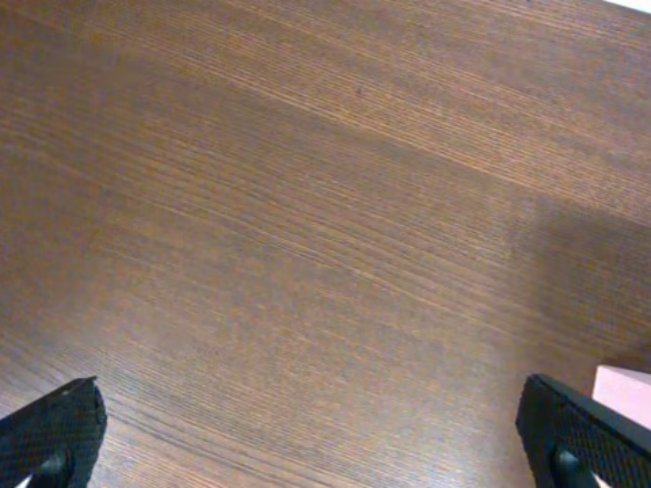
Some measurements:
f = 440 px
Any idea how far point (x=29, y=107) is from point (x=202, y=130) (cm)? about 14.4 cm
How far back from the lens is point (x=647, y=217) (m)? about 0.316 m
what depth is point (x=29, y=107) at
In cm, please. about 34.3 cm
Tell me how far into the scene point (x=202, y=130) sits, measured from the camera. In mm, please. about 335 mm
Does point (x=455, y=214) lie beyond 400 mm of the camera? nope
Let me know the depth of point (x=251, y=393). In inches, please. about 12.6 in
